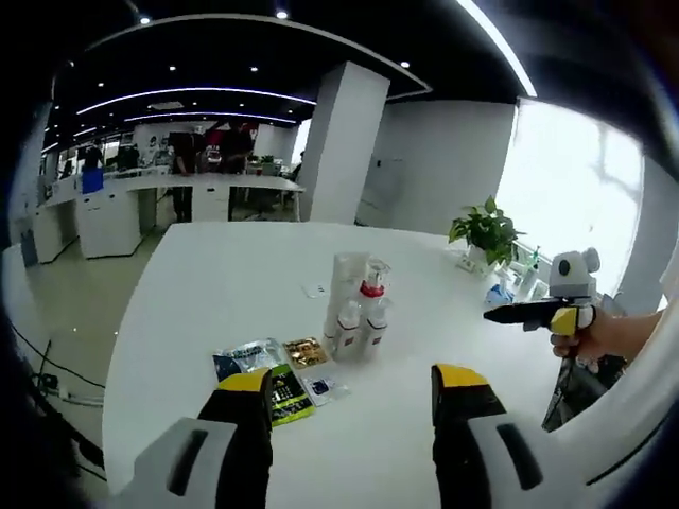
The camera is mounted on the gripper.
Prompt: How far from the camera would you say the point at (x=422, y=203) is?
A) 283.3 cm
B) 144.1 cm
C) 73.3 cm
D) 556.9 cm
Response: A) 283.3 cm

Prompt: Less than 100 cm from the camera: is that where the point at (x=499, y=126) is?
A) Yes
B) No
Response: B) No

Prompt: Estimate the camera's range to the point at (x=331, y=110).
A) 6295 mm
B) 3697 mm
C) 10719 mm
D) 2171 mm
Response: D) 2171 mm

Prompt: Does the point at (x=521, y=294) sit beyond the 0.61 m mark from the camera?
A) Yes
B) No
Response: A) Yes

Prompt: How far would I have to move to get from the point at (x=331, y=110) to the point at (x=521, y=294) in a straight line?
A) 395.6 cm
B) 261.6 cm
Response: B) 261.6 cm

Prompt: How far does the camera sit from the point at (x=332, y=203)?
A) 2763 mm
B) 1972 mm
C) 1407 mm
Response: A) 2763 mm

